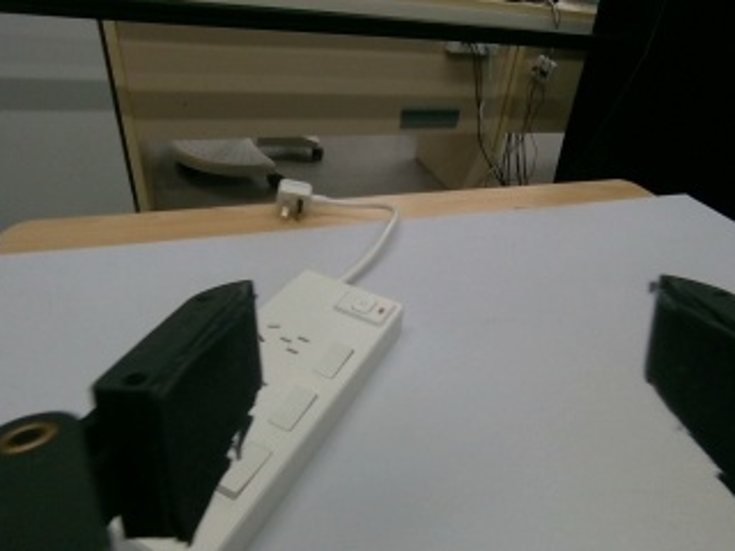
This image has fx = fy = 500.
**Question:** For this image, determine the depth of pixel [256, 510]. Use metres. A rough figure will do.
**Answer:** 0.24

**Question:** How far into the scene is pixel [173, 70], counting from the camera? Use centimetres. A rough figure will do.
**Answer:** 132

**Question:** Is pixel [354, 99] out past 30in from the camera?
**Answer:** Yes.

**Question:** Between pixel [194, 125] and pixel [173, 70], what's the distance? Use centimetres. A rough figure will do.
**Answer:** 15

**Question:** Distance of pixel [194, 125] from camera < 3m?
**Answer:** Yes.

